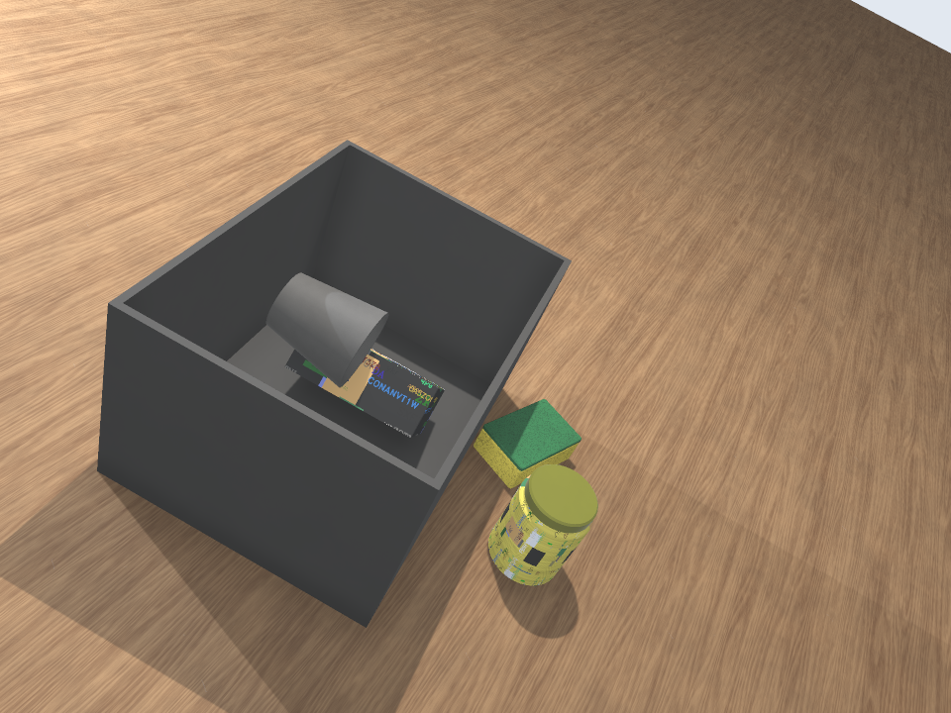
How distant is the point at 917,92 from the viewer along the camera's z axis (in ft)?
10.545

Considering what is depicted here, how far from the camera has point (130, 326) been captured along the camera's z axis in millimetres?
634

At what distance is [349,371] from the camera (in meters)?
0.842

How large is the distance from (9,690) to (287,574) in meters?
0.233

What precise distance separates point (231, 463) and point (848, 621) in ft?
2.502

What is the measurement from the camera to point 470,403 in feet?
3.317

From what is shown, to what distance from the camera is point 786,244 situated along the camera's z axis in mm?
1708

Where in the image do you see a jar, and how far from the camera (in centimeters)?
(543, 524), 78.4 centimeters

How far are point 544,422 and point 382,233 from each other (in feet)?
1.005

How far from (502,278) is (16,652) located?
1.997 feet

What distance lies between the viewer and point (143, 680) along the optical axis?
64.9 cm

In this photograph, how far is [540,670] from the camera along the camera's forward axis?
78.1cm

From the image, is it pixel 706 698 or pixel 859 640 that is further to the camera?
pixel 859 640

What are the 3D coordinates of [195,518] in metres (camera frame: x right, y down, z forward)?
(-0.264, 0.153, 0.751)

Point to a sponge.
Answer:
(526, 442)

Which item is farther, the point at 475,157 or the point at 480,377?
the point at 475,157

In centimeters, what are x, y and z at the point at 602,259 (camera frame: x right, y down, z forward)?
(22.2, -16.9, 138.9)

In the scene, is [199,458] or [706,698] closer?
[199,458]

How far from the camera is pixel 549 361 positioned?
1.133 metres
